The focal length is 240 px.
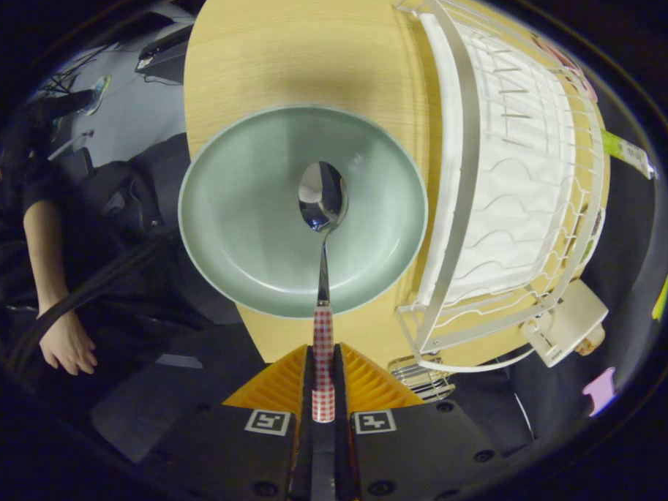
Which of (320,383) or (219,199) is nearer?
(320,383)

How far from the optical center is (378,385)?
8.9 cm

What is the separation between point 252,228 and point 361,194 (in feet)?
0.35

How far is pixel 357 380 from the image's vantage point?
94 mm

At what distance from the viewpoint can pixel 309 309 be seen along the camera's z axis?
0.24 meters

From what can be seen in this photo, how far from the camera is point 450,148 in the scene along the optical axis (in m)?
0.20

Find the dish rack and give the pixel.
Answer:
(508,170)

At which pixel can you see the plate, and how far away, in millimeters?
(260, 213), 210 millimeters

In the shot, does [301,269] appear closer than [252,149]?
No

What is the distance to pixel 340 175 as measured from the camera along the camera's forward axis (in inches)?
7.51

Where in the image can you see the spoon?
[323, 279]

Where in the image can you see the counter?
[290,53]

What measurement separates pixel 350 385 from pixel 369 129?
7.47 inches

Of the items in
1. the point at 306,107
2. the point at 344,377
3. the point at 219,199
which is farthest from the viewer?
the point at 219,199

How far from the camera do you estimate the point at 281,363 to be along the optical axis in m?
0.11

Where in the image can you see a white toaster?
[571, 320]

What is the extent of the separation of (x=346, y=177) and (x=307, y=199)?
0.134 feet

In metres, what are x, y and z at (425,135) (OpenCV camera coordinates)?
(0.090, -0.129, 0.191)

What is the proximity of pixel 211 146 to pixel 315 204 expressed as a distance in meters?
0.10

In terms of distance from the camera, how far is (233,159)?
0.559 feet

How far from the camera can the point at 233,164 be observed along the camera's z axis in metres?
0.17

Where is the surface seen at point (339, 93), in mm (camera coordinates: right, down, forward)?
(7, -154, 158)
